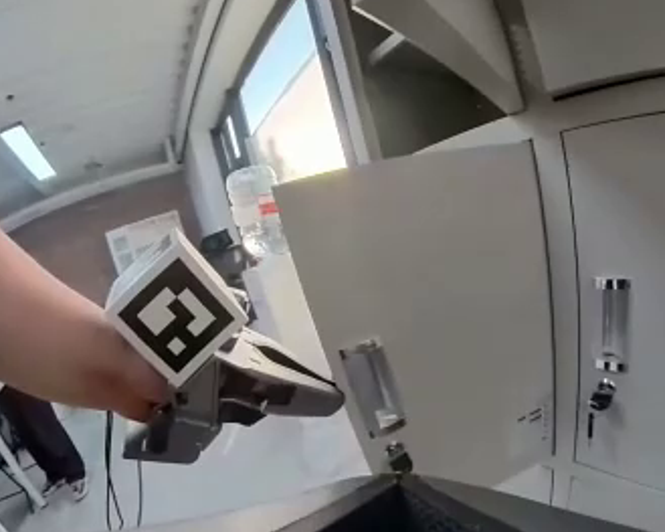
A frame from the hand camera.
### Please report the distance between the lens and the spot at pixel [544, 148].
249 mm.

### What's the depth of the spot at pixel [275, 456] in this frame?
1337 mm.

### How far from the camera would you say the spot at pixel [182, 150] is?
4258 mm.

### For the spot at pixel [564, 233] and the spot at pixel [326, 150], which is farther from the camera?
The spot at pixel [326, 150].

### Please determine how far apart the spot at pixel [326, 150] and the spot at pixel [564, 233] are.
1929 mm.

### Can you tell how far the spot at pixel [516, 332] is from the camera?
279 mm.

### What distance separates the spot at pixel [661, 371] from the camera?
175 mm.

